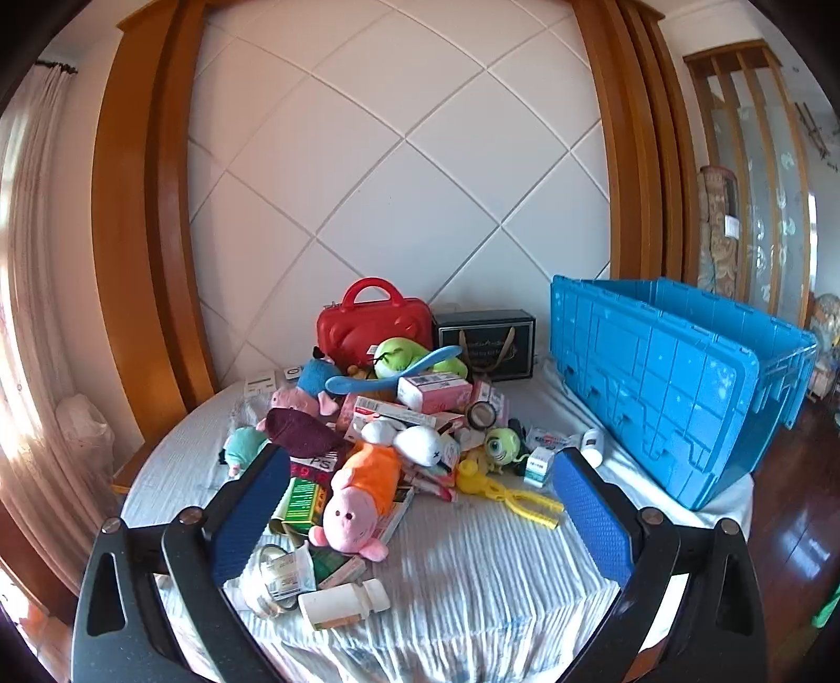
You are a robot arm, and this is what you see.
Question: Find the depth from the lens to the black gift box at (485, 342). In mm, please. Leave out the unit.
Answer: 834

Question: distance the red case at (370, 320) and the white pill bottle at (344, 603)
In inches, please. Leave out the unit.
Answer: 24.2

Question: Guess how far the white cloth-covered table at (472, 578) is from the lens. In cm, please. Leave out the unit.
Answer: 35.0

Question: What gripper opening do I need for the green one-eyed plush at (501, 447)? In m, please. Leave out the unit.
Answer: 0.065

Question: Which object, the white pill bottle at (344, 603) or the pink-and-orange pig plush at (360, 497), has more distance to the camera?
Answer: pink-and-orange pig plush

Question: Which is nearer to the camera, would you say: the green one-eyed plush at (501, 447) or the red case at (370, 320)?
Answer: green one-eyed plush

